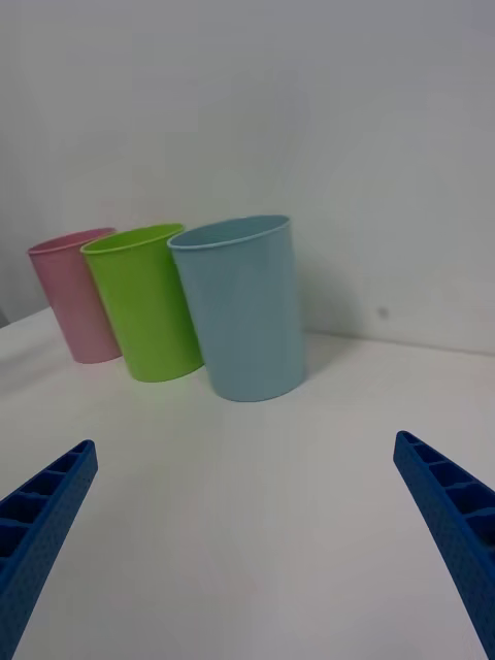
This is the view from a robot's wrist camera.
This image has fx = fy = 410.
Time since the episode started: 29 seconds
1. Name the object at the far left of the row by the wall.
A pink bin or cup
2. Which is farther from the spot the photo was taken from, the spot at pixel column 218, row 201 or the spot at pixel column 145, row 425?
spot at pixel column 218, row 201
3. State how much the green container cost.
I can't tell its price from the photo.
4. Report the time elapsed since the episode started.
29 seconds
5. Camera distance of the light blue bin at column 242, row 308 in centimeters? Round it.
48
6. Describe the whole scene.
Three open, tapered containers stand in a row on a white surface in front of a plain white wall. From left to right they are pink, green and light blue. Two dark blue gripper fingers reach in from the lower left and right edges of the picture.
